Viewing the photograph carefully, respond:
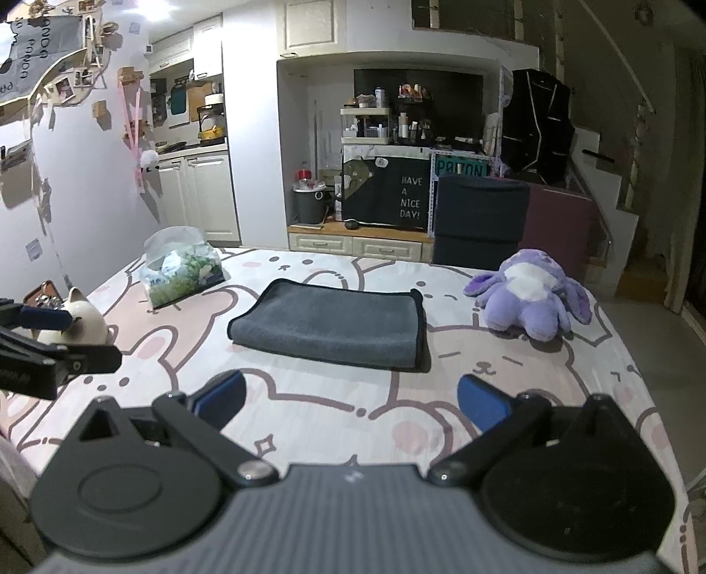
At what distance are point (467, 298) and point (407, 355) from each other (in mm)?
238

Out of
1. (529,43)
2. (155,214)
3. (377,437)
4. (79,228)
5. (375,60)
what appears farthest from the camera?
(375,60)

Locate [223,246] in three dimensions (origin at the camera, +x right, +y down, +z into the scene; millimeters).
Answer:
(-1121, -458, 2668)

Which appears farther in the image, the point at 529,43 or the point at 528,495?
the point at 529,43

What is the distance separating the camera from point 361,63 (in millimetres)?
1942

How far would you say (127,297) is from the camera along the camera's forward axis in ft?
2.078

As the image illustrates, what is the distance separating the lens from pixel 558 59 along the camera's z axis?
1.312 m

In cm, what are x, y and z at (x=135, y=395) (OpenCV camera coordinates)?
(-32.7, 14.4, 39.9)

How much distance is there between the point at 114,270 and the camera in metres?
1.011

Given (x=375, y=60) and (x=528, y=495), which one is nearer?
(x=528, y=495)

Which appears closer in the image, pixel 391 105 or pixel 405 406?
pixel 405 406

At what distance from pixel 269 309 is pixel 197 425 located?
19.99 inches

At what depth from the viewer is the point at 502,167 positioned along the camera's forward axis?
177.3cm

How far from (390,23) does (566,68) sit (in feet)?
3.735

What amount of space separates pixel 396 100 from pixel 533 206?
115.5 centimetres

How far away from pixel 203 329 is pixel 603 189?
238.1 centimetres

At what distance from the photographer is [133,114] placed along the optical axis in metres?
0.905

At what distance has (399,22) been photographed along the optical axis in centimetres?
143.9

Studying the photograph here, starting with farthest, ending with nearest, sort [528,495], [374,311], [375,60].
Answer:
1. [375,60]
2. [374,311]
3. [528,495]

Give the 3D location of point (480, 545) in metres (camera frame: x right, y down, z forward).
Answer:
(0.019, 0.037, 0.037)

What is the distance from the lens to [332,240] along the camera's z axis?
7.775 feet

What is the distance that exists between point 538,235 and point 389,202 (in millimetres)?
1030

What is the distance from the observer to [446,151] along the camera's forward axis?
1.908m
